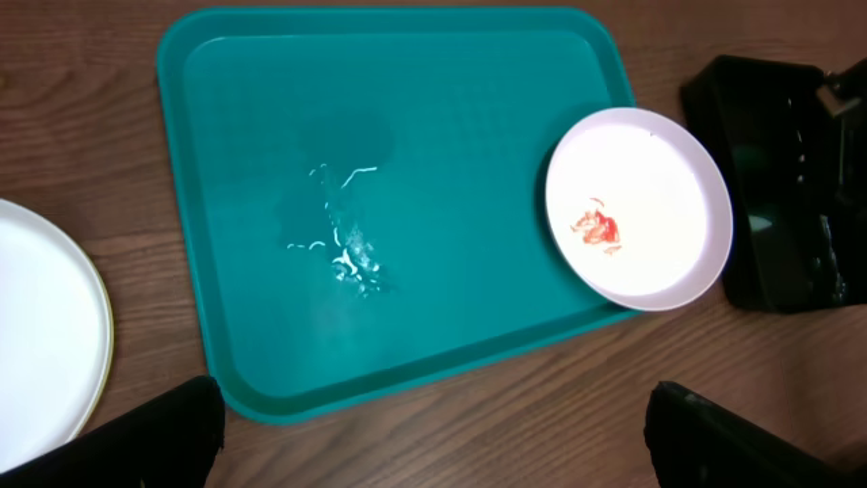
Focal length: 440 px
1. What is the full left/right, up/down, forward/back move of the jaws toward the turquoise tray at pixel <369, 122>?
My fingers reach the turquoise tray once I move 5.4 centimetres left, 0.4 centimetres up and 29.5 centimetres forward.
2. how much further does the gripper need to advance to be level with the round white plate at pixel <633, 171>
The fingertips would come level with the round white plate at pixel <633, 171> after a forward move of 33.8 centimetres.
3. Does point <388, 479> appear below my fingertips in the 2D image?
Yes.
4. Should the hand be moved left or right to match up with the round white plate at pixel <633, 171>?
The round white plate at pixel <633, 171> is positioned to the gripper's right.
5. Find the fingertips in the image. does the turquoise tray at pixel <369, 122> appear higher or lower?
The turquoise tray at pixel <369, 122> is higher in the image.
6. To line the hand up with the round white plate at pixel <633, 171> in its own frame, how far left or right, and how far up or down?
The sideways and vertical offset from the gripper's axis to the round white plate at pixel <633, 171> is 19.0 centimetres right and 4.9 centimetres down.
